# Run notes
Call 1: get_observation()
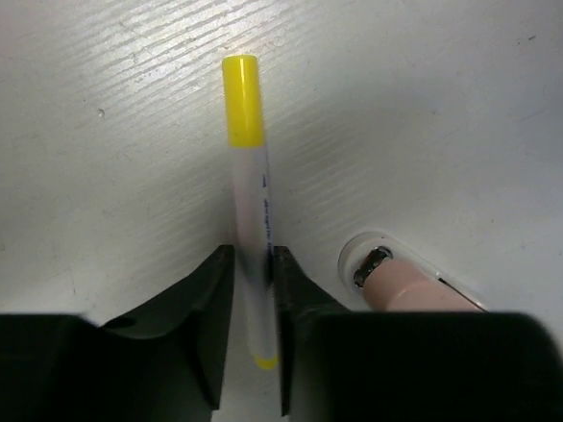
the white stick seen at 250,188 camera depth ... 141 mm.
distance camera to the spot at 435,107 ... 146 mm.
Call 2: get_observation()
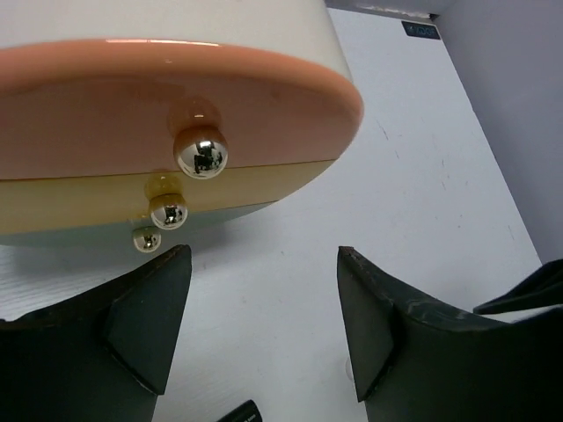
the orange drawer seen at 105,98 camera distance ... 109 mm.
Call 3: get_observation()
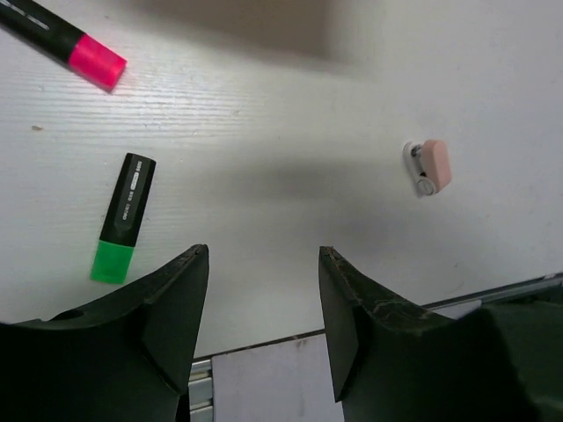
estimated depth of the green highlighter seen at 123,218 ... 272 mm.
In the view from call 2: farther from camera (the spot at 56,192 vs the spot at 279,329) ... The spot at 279,329.
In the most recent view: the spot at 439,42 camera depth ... 409 mm.
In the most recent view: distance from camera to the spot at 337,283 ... 100 mm.
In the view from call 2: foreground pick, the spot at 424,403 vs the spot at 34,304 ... The spot at 424,403.
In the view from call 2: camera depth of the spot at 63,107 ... 108 mm.
